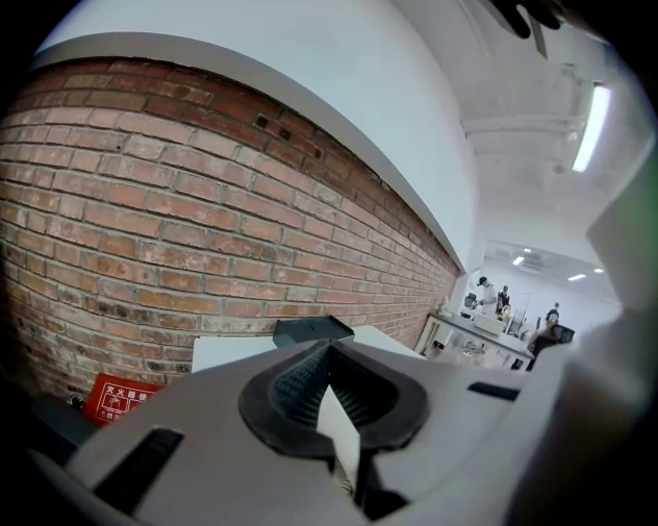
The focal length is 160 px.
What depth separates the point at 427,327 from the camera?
159.6 cm

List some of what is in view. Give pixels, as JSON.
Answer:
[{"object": "brick wall", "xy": [152, 215]}]

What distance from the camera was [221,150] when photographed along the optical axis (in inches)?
11.89

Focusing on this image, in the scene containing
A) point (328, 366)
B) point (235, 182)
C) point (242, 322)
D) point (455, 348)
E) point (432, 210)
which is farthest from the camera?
point (455, 348)

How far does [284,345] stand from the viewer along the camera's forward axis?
0.424 m

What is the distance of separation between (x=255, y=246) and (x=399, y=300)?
95.0 centimetres

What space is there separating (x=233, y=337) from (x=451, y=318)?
2.253 metres

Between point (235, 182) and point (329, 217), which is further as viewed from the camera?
point (329, 217)

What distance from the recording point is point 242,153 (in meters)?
0.334

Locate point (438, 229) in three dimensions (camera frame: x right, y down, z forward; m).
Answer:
(0.724, -0.221, 0.903)

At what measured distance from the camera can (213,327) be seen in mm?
381

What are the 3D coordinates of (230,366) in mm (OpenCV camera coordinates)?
(-51, 54, 65)

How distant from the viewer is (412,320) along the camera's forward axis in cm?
128.0

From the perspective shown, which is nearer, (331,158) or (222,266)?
(222,266)

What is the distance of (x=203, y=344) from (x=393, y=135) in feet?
2.894

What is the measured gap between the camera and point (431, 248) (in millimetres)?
1175

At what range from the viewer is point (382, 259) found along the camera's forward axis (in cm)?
77.7
